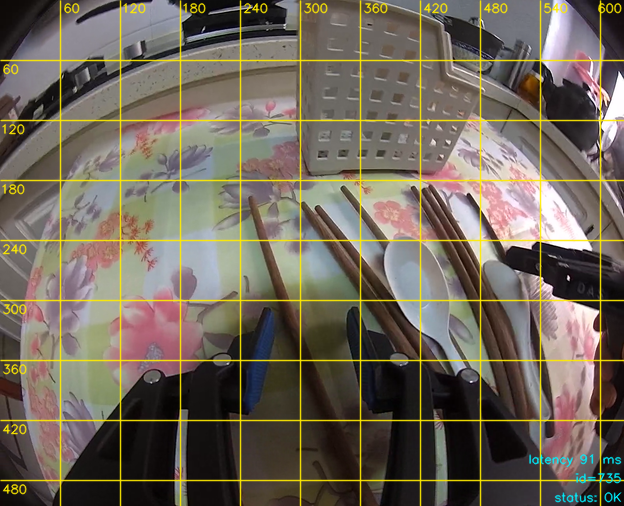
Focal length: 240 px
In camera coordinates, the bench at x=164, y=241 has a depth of 0.154 m.
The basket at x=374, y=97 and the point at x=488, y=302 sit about 0.166 m from each other.
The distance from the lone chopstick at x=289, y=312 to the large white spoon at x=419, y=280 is 0.078 m.
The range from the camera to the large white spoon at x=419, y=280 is 0.132 m.
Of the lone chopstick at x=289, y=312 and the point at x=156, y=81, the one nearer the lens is the lone chopstick at x=289, y=312.
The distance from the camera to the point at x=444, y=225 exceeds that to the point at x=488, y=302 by 0.040 m.
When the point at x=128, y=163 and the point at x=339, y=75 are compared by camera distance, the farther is the point at x=128, y=163.
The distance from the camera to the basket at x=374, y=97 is 0.138 m.
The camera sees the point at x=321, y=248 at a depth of 0.158 m.
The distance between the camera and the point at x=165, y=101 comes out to 0.224 m.
